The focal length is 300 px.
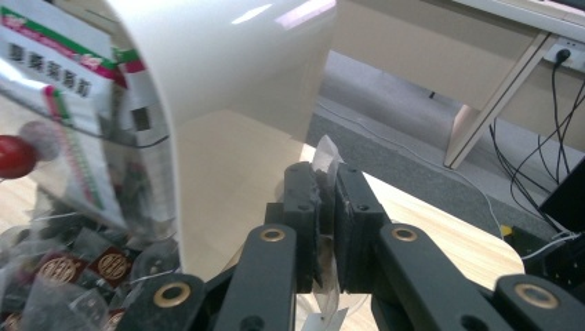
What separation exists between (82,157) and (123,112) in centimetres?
2.8

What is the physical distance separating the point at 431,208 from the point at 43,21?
0.354 m

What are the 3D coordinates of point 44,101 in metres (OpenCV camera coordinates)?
(-0.081, -0.021, 0.097)

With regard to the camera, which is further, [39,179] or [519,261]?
[519,261]

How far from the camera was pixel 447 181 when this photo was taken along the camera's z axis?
4.672ft

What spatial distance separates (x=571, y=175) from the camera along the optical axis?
1036 mm

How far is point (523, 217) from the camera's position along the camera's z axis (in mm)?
1332

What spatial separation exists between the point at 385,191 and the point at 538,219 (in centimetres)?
142.2

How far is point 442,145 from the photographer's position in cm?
161.8

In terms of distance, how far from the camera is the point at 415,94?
1969 millimetres

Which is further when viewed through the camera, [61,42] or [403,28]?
[403,28]

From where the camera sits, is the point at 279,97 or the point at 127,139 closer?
the point at 127,139

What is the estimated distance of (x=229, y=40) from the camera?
0.356 ft

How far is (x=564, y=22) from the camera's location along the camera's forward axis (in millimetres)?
1000

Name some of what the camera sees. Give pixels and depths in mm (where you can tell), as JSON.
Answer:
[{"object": "small clear packet", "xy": [324, 157]}, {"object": "dispenser", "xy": [236, 57], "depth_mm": 114}]

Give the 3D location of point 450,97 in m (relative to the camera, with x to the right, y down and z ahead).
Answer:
(0.708, -0.304, 1.333)

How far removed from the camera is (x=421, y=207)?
337 mm

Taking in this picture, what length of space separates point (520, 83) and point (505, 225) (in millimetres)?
592
